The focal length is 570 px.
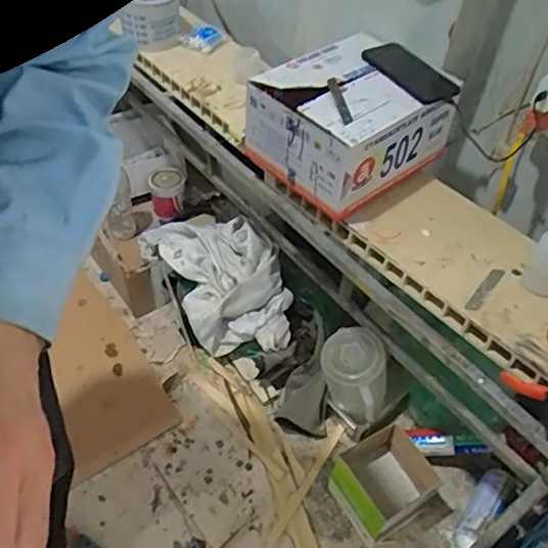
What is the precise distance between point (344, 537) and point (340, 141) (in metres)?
0.733

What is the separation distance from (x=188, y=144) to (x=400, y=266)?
90.9 centimetres

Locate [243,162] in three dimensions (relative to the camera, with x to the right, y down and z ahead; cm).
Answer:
(-5.6, -20.8, 106.5)

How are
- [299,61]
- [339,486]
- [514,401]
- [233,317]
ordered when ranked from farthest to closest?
[233,317]
[339,486]
[299,61]
[514,401]

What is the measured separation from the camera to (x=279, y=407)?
124.2 cm

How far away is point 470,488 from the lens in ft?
3.749

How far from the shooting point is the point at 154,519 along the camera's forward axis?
1.085m

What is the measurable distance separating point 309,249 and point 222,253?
0.671 ft

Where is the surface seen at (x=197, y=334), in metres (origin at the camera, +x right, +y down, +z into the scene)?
(-0.166, 0.132, 1.249)

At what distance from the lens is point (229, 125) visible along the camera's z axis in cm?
109.5

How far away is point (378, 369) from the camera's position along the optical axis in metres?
1.113

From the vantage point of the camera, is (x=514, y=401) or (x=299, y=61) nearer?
(x=514, y=401)

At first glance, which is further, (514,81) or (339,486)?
(339,486)

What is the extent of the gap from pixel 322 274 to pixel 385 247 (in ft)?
1.251

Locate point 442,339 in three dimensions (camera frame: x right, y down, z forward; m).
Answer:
(0.239, 0.094, 0.815)

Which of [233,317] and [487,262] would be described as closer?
[487,262]

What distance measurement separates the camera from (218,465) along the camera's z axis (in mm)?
1166

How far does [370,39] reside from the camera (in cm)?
98.5

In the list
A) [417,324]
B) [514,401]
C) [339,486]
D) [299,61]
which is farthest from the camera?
[339,486]

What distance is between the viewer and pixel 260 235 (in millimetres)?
1313

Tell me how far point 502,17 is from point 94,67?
83.1cm

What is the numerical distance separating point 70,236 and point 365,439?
938 millimetres

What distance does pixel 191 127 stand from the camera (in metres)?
1.161
